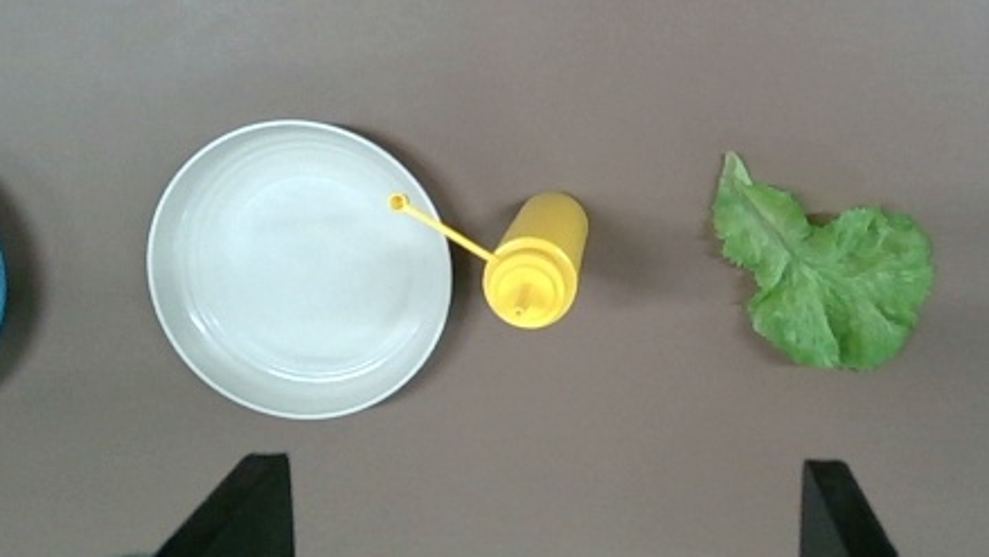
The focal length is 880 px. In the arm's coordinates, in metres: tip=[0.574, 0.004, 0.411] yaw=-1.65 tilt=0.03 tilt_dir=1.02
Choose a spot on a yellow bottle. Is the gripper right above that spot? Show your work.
Yellow bottle: at (532, 271)
Spot straight below the gripper: (608, 191)
Gap right in the image ≈ -0.035 m
Gap up in the image ≈ -0.020 m
Image right, in the arm's axes = (cos(yaw), sin(yaw)) = (cos(-1.65), sin(-1.65)) = (-0.079, -0.997)
Image up, in the arm's axes = (-sin(yaw), cos(yaw)) = (0.997, -0.079)
Move = gap right × image right + gap up × image up = -0.035 × (-0.079, -0.997) + (-0.020) × (0.997, -0.079) = (-0.017, 0.036) m
Goal = tip + move = (0.574, 0.004) + (-0.017, 0.036) = (0.557, 0.040) m
Distance to move = √((-0.017)² + 0.036²) = 0.040 m
Lined up (within 0.02 m)? 0.040 ≥ 0.02, so no
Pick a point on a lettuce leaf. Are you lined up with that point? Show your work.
Lettuce leaf: at (843, 285)
Spot straight below the gripper: (608, 191)
Gap right in the image ≈ 0.152 m
Gap up in the image ≈ -0.063 m
Image right, in the arm's axes = (cos(yaw), sin(yaw)) = (cos(-1.65), sin(-1.65)) = (-0.079, -0.997)
Image up, in the arm's axes = (-sin(yaw), cos(yaw)) = (0.997, -0.079)
Move = gap right × image right + gap up × image up = 0.152 × (-0.079, -0.997) + (-0.063) × (0.997, -0.079) = (-0.075, -0.147) m
Goal = tip + move = (0.574, 0.004) + (-0.075, -0.147) = (0.499, -0.143) m
Distance to move = √((-0.075)² + (-0.147)²) = 0.165 m
Lined up (within 0.02 m)? 0.165 ≥ 0.02, so no
